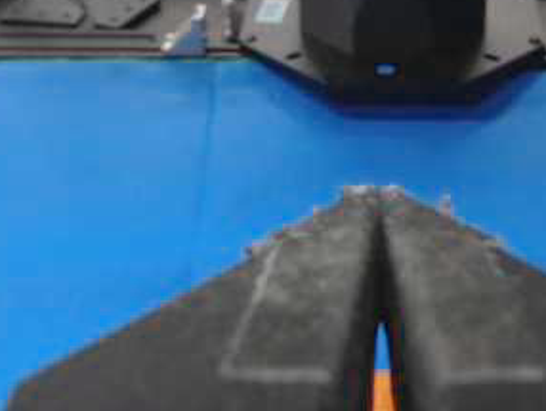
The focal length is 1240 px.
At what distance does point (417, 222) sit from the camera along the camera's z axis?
0.137 m

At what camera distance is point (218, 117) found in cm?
66.9

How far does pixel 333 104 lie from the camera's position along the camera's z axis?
67.6 cm

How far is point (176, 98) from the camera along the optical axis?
691 millimetres

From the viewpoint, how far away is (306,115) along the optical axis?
2.189ft

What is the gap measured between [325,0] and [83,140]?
0.491 feet

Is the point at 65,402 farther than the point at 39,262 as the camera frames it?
No

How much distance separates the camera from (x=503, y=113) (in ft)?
2.161

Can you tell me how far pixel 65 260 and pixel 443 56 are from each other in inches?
9.40

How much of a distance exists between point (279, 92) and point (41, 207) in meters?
0.156

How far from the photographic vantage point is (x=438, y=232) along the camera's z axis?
5.25 inches

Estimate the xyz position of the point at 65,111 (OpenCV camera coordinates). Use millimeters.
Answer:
(-112, -51, 683)

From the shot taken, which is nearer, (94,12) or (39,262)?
(39,262)

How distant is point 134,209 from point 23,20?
257 mm

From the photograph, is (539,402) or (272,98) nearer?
(539,402)

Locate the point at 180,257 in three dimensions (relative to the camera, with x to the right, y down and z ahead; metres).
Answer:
(-0.042, 0.023, 0.566)

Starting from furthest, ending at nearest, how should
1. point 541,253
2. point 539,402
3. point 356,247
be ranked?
point 541,253 → point 356,247 → point 539,402

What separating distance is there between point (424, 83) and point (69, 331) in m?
0.241

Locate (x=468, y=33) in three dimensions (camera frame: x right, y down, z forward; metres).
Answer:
(0.108, -0.095, 0.681)

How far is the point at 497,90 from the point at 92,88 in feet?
0.741

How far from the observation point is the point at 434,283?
0.371 feet

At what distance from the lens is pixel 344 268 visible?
12.0cm

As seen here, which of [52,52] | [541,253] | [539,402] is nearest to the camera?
[539,402]
